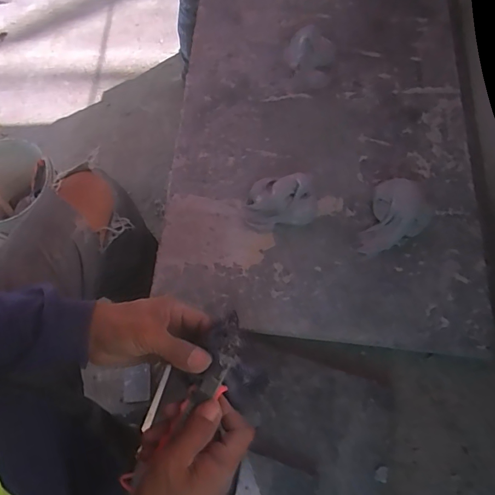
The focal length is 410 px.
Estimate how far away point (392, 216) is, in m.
0.593
